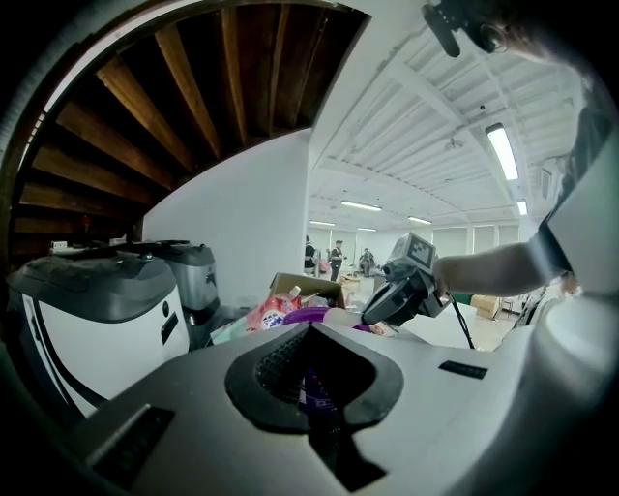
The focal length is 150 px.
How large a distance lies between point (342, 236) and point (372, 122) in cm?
374.3

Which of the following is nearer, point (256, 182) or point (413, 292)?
point (413, 292)

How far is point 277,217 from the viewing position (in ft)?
4.753

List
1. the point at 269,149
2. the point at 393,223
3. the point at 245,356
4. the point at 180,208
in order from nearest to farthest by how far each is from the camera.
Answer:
the point at 245,356 < the point at 180,208 < the point at 269,149 < the point at 393,223

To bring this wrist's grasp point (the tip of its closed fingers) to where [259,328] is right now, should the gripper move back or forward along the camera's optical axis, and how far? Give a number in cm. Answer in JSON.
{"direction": "forward", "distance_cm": 22.2}

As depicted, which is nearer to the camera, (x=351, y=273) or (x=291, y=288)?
(x=291, y=288)

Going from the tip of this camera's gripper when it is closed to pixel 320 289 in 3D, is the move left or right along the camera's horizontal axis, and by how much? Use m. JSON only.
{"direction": "right", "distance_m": 0.094}

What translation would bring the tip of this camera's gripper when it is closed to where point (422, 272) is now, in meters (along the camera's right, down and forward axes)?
(0.191, -0.012, 0.106)

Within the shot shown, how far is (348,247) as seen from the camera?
4949 millimetres

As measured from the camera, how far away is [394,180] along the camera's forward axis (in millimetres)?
2544

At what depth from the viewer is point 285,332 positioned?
8.7 centimetres

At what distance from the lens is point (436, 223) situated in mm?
4056

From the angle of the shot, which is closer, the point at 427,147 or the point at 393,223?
the point at 427,147

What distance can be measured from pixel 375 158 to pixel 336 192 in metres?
1.479

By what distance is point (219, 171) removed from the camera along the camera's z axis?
4.005 feet

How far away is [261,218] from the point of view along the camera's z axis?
55.09 inches

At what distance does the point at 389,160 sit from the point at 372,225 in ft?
9.362

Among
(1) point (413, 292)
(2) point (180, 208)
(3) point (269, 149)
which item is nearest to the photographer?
(1) point (413, 292)

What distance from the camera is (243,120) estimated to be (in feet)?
3.126

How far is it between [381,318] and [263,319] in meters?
0.281

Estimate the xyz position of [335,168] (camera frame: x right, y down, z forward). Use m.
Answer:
(0.444, -1.324, 2.202)

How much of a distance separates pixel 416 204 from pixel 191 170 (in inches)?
182.83

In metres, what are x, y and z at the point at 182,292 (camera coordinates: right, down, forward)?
(-0.797, 0.274, 0.744)

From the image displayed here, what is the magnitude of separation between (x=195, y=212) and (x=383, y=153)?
2.560 m

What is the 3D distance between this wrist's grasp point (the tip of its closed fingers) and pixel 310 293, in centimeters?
105.3

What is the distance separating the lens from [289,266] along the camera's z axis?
5.015ft

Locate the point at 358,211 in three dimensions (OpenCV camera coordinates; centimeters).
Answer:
(152.6, -113.2, 424.2)
